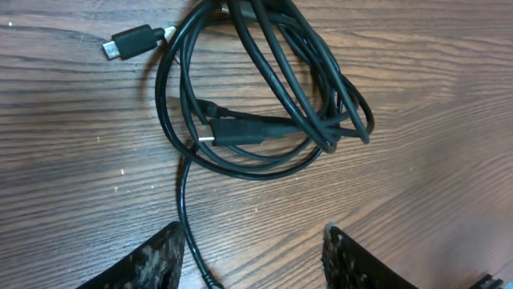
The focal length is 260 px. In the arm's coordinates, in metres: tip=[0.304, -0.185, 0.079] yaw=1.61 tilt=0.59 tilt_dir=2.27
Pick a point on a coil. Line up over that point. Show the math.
Coil: pixel (264, 104)
Going straight down, the gripper lands at: (192, 181)
Gap right in the image ≈ 0.053 m
Gap up in the image ≈ 0.053 m
Image right, in the arm's axes = (cos(yaw), sin(yaw)) = (cos(1.61), sin(1.61)) = (-0.039, 0.999)
Image up, in the arm's axes = (-sin(yaw), cos(yaw)) = (-0.999, -0.039)
Move = gap right × image right + gap up × image up = 0.053 × (-0.039, 0.999) + 0.053 × (-0.999, -0.039) = (-0.055, 0.051) m
New position = tip + move = (0.304, -0.185) + (-0.055, 0.051) = (0.249, -0.134) m
Distance to move = √((-0.055)² + 0.051²) = 0.075 m
Already lined up (within 0.02 m)? 0.075 ≥ 0.02, so no
